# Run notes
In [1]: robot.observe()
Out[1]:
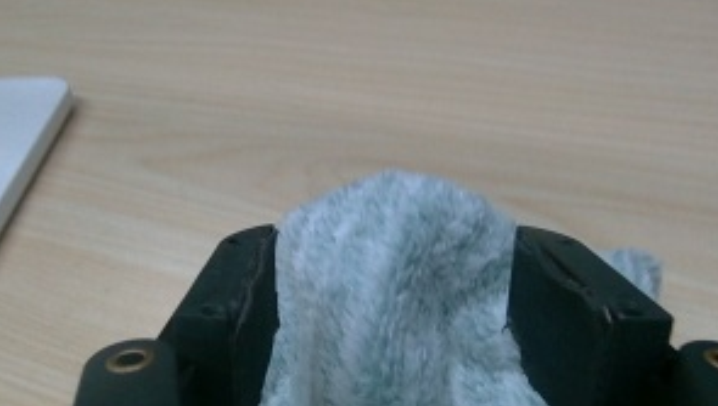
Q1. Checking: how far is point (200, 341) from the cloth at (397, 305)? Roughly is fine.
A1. 5 centimetres

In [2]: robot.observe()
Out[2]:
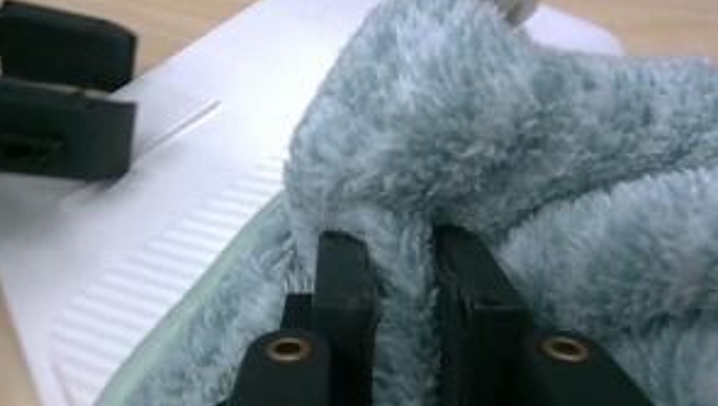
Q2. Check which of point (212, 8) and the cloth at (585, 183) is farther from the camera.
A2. point (212, 8)

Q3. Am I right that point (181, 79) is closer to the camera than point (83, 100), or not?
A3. nope

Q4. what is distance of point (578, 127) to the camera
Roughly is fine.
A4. 9 centimetres

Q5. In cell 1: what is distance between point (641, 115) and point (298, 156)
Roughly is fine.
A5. 16 centimetres

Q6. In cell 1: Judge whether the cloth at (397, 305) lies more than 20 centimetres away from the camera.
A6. nope

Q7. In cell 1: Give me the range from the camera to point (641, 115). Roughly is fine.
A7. 24 centimetres

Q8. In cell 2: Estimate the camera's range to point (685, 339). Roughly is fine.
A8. 8 centimetres

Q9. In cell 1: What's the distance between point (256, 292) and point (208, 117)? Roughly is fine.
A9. 20 centimetres

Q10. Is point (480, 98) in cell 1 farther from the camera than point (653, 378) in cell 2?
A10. yep

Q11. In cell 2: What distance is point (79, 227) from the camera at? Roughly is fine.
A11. 15 centimetres

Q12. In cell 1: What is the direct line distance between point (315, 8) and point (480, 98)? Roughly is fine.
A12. 14 centimetres

